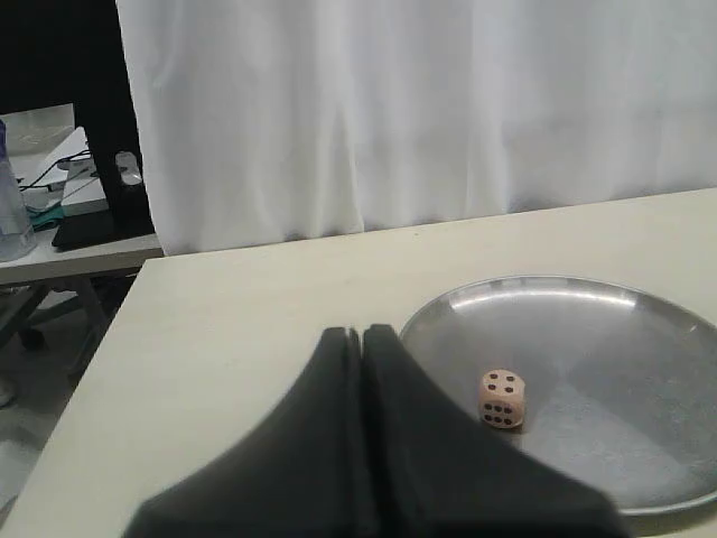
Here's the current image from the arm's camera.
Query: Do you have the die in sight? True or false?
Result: true
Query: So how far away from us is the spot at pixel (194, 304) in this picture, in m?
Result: 0.574 m
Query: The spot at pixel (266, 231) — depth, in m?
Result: 0.694 m
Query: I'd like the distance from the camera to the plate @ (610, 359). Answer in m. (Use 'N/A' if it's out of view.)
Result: 0.434 m
